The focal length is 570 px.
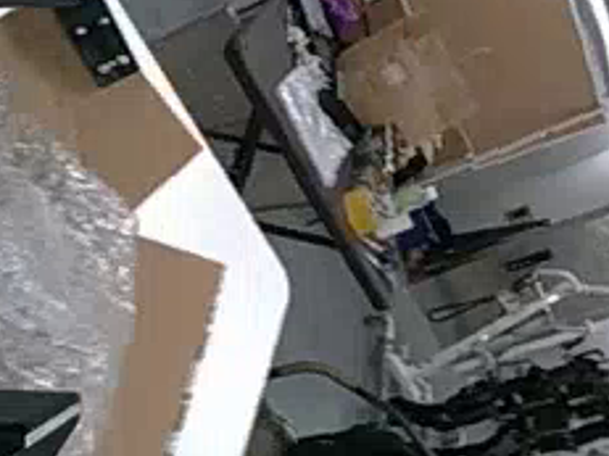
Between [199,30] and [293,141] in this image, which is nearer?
[293,141]

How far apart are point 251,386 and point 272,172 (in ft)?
6.33

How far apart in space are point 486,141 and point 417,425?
5.778ft

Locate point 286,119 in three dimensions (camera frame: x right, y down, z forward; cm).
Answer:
(-3.8, -23.5, 123.9)

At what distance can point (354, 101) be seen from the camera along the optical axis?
5.529ft

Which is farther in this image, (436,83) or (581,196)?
(581,196)

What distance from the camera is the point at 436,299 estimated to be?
5.06m

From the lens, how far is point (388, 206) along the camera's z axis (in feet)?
4.62

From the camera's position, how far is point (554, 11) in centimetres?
304.0

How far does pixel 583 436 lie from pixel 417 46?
223.5cm

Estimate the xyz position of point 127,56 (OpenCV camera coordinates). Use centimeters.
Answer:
(-10.2, -10.0, 33.5)

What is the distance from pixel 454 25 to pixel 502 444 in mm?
2277

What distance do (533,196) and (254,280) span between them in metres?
4.90

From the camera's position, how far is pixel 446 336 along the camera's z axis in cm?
498.6

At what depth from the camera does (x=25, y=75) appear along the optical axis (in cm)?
31.0

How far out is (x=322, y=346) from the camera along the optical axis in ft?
9.39

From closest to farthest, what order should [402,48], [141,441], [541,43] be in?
1. [141,441]
2. [402,48]
3. [541,43]

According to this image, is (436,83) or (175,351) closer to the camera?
(175,351)

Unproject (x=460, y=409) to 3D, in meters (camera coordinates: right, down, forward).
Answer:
(0.781, 0.907, 2.854)

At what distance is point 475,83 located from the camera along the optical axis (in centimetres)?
332.2

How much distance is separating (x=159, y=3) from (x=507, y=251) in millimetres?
3505

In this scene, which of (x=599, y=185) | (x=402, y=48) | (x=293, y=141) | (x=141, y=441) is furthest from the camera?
(x=599, y=185)

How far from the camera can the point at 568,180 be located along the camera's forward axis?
502.9 centimetres
